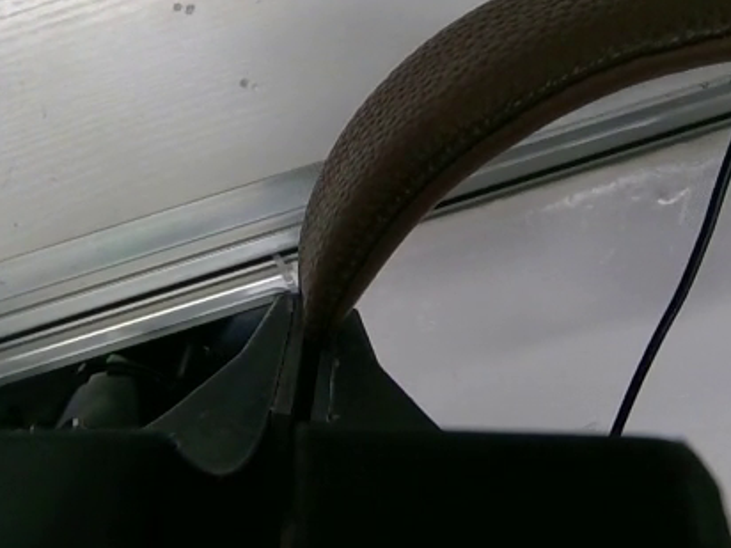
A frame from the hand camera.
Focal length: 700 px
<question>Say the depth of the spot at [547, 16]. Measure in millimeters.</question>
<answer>101 millimeters.</answer>
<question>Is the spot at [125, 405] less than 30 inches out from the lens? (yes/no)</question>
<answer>yes</answer>
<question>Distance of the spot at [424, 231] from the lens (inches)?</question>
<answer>13 inches or so.</answer>
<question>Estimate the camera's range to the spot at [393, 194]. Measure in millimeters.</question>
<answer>Close to 104 millimeters.</answer>
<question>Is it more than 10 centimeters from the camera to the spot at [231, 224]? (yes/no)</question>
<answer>yes</answer>
